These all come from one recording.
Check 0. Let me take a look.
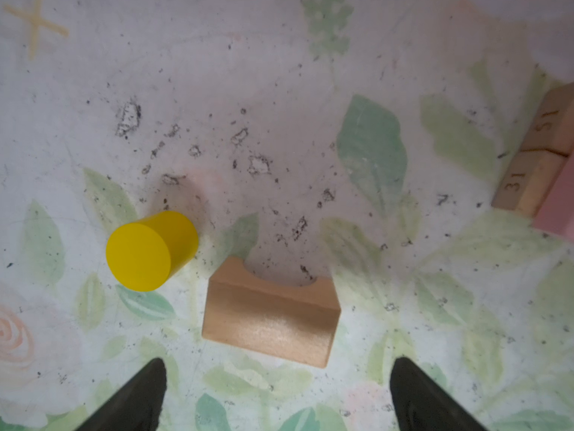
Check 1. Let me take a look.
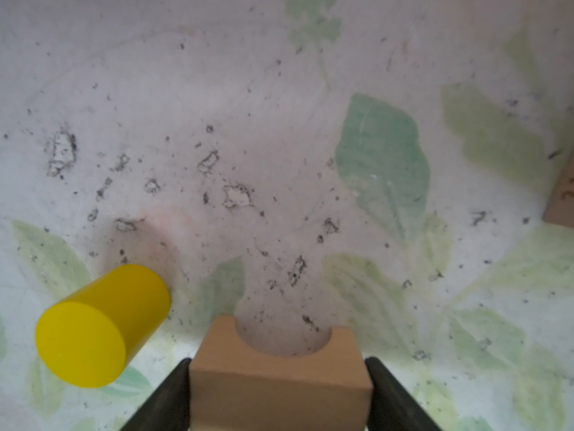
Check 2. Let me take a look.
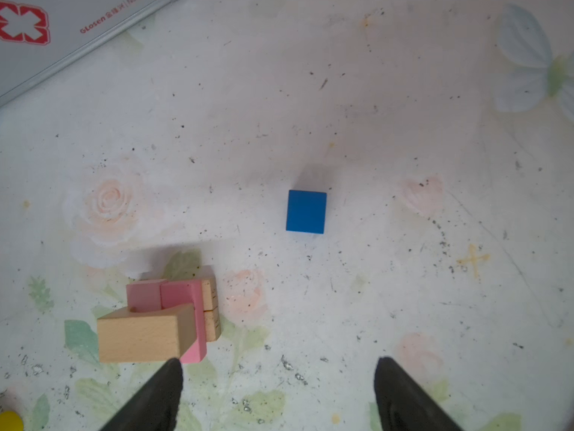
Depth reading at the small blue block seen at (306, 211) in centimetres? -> 19.5
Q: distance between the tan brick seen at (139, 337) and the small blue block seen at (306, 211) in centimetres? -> 14.3
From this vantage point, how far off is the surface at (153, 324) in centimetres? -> 16.6
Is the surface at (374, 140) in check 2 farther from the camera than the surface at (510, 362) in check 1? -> Yes.
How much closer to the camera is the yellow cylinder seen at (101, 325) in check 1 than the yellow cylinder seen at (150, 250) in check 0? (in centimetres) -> 3.2
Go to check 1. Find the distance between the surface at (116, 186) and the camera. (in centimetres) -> 9.8
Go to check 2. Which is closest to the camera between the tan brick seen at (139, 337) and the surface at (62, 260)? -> tan brick seen at (139, 337)
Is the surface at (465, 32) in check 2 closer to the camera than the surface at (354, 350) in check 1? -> No.
